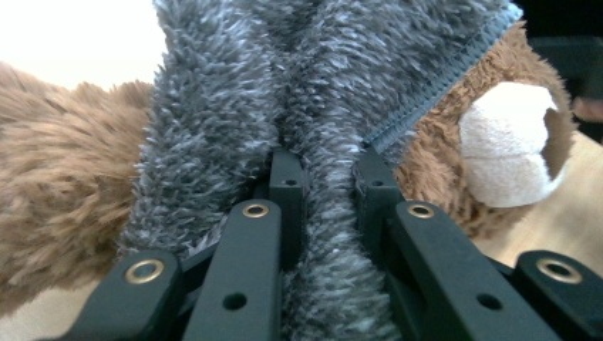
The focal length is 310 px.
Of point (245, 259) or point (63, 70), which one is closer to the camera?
point (245, 259)

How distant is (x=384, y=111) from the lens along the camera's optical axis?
10.4 cm

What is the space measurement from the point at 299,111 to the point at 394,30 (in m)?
0.04

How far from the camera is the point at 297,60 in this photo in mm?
102

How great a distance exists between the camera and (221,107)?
0.10m

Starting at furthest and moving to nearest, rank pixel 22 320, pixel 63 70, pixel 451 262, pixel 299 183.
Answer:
pixel 63 70 → pixel 22 320 → pixel 299 183 → pixel 451 262

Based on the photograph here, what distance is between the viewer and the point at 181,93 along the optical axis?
94 mm

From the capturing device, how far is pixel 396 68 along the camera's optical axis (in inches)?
3.99

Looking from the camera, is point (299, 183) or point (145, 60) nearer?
point (299, 183)

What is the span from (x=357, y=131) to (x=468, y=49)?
0.147ft

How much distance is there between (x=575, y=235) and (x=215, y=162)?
29.6cm

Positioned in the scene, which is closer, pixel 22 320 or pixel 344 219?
pixel 344 219

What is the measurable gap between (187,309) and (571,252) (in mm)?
288

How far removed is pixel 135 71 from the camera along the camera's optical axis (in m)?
0.27

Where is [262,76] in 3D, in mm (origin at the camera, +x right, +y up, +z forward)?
(-12, 31, 100)

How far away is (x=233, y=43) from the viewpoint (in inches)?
3.77

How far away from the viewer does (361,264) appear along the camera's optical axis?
0.266ft

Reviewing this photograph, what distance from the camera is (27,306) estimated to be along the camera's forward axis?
0.460 feet

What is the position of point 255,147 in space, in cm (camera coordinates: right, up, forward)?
(-1.4, 0.7, 10.0)

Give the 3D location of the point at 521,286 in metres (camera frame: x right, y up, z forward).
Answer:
(0.044, -0.023, 0.061)

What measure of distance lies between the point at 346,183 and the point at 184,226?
0.173 feet

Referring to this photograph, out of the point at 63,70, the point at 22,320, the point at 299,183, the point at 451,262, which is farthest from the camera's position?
the point at 63,70

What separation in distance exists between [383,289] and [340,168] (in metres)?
0.04
